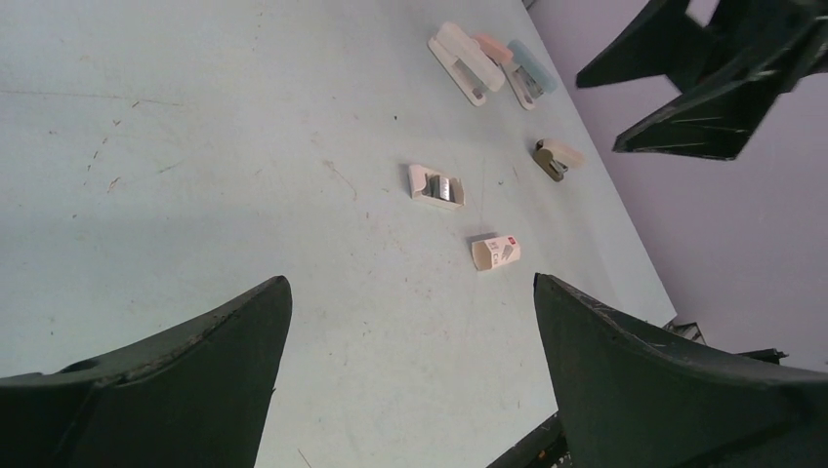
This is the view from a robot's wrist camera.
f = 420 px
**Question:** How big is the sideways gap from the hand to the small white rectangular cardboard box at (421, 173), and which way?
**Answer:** Right 0.7 cm

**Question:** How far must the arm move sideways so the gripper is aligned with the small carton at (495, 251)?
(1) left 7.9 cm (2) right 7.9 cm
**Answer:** 2

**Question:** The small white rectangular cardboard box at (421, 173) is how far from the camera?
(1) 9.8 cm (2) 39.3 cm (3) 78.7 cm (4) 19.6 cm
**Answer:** 2

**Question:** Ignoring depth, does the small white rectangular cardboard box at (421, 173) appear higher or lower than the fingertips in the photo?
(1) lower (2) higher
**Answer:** 2

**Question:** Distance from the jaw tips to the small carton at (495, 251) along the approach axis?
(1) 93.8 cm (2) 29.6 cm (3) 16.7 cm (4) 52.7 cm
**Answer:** 3

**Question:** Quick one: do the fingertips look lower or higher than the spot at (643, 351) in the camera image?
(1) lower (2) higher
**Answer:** 2

